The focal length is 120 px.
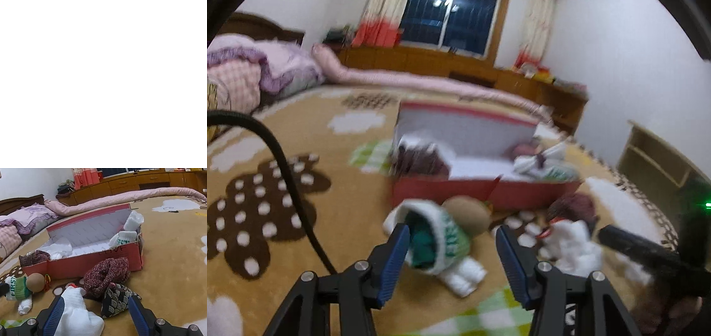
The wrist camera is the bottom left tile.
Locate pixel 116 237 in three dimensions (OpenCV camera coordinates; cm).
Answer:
(2.8, -3.1, 26.9)

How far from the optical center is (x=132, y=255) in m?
0.19

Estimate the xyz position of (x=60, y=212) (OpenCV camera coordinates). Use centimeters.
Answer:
(-45.4, -43.3, 120.5)

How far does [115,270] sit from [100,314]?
6.3cm

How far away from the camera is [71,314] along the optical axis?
11.6 cm

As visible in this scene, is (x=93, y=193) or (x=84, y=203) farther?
(x=93, y=193)

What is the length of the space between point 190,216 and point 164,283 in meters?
0.36

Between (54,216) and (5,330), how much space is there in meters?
1.31

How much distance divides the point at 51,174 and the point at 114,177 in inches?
56.47

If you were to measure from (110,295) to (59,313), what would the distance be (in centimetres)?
6.0

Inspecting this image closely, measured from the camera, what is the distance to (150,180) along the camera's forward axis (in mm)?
1805

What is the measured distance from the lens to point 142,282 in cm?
17.2

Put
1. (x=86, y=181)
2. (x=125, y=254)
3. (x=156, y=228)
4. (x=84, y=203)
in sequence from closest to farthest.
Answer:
(x=125, y=254) < (x=156, y=228) < (x=84, y=203) < (x=86, y=181)

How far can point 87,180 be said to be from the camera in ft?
7.13

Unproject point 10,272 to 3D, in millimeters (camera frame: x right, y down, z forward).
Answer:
(-401, 75, 415)

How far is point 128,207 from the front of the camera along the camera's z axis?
0.29 meters

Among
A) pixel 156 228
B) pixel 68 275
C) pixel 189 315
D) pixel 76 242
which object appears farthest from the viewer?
pixel 76 242

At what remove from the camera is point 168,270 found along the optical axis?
17.3 centimetres

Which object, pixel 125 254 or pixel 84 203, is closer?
pixel 125 254

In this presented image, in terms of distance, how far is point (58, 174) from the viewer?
243.1 centimetres

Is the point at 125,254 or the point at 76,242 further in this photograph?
the point at 76,242

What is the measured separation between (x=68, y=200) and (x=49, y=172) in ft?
2.95

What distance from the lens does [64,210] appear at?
118.8cm
